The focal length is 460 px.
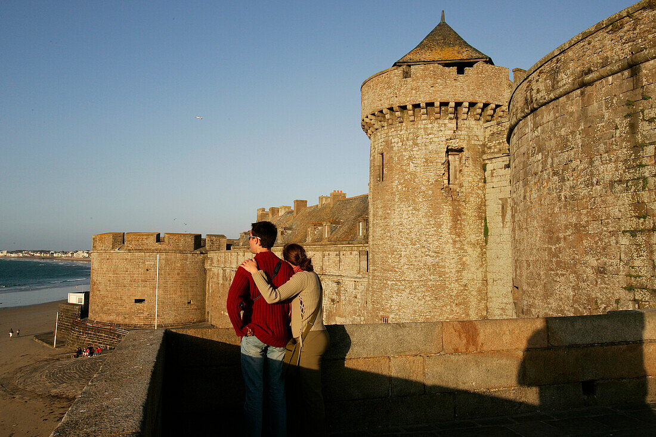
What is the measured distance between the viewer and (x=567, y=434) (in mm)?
4109

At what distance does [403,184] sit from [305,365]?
10215 millimetres

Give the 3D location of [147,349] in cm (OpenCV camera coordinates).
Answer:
(-151, 109, 383)

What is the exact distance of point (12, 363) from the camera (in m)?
26.6

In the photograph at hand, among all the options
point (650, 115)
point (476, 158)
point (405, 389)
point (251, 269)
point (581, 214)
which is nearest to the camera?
point (251, 269)

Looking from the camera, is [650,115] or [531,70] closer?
[650,115]

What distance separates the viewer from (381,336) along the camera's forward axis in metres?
4.56

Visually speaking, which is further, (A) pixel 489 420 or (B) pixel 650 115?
(B) pixel 650 115

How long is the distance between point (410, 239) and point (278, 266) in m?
9.73

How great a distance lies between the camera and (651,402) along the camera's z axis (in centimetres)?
492

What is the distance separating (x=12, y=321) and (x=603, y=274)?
55.3 metres

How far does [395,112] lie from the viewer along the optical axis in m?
13.6

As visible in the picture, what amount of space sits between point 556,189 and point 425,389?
5.65m

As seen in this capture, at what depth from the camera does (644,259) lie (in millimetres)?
6602

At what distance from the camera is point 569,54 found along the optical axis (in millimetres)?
8297

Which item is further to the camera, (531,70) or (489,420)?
(531,70)

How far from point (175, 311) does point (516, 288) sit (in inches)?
944

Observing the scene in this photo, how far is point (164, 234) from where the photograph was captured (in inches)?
1202

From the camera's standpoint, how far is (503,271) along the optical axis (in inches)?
496

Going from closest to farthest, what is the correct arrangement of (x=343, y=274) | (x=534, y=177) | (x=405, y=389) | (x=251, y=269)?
(x=251, y=269), (x=405, y=389), (x=534, y=177), (x=343, y=274)

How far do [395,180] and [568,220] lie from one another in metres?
6.04

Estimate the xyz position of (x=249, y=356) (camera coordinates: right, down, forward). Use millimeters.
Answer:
(-644, 1130, 3766)

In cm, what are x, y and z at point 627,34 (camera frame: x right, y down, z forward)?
(462, -284, 707)
